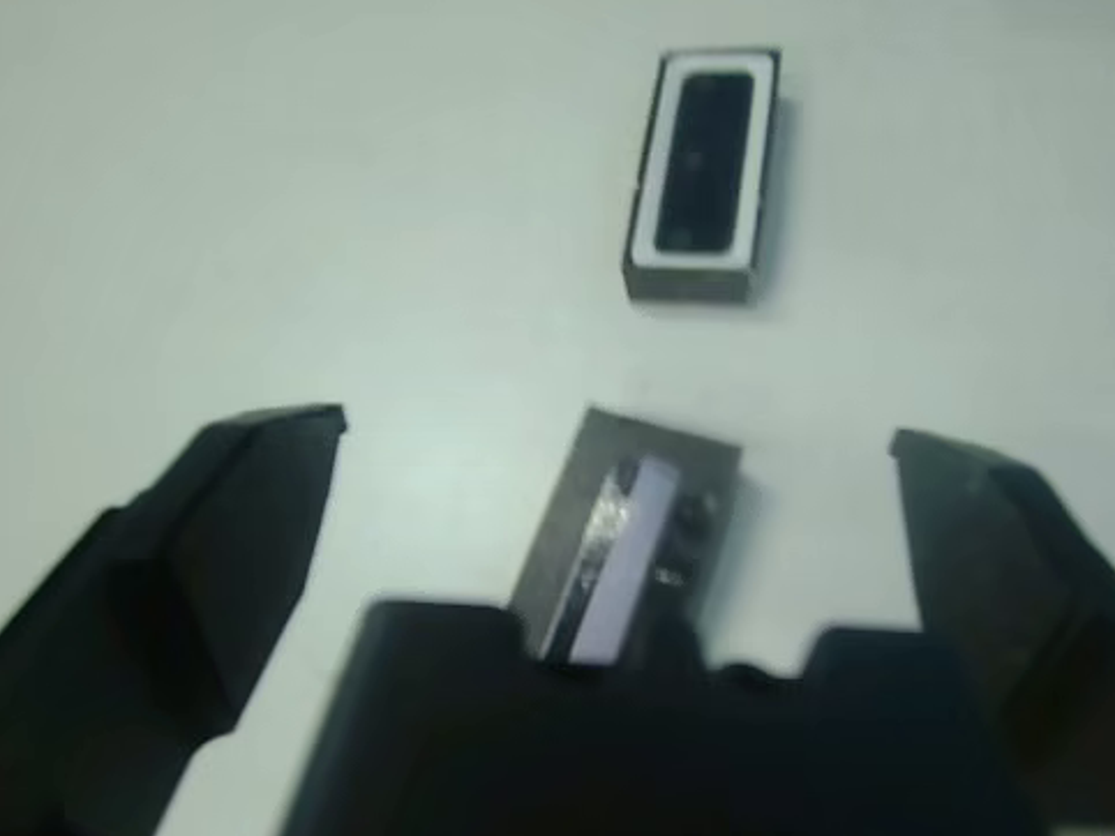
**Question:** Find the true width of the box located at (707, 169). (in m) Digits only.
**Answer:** 0.05

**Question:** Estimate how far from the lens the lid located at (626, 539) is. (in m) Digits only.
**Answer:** 0.21

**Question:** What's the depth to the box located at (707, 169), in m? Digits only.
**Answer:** 0.25

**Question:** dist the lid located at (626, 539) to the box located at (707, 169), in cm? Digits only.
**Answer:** 14

